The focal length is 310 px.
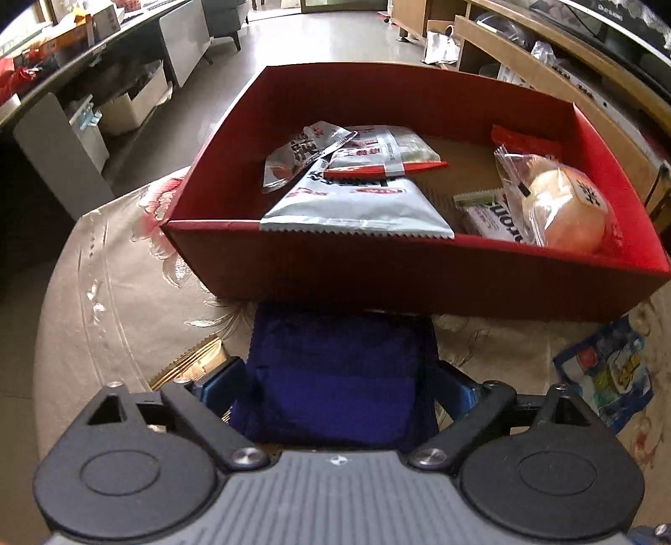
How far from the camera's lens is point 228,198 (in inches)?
6.63

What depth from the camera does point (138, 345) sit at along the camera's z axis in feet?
0.53

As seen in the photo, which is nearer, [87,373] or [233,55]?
[87,373]

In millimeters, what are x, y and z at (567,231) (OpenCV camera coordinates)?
(122, -32, 131)

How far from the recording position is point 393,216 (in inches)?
4.51

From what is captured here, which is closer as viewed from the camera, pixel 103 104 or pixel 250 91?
pixel 250 91

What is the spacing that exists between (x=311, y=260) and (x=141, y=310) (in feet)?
0.41

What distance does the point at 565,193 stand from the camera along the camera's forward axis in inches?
5.14

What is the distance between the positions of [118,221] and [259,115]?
0.474ft

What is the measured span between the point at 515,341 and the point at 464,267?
7.3cm

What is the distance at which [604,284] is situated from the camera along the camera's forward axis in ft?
0.38

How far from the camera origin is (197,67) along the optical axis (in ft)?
3.44

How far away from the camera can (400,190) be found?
12.8 centimetres

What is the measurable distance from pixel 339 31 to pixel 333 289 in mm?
1772

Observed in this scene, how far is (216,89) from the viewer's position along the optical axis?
88.5 centimetres

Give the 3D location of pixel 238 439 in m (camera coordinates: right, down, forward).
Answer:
(-0.024, 0.036, 0.066)

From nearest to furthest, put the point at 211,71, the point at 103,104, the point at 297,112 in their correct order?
1. the point at 297,112
2. the point at 103,104
3. the point at 211,71

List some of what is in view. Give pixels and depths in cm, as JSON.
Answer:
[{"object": "white bar", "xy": [491, 218], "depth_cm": 17.6}, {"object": "red cardboard box", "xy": [420, 273], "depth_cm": 12.9}, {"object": "wrapped bun", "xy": [562, 206], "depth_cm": 13.1}, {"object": "dark blue packet", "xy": [336, 377], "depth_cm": 14.3}, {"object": "gold-edged packet", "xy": [197, 361], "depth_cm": 15.7}]
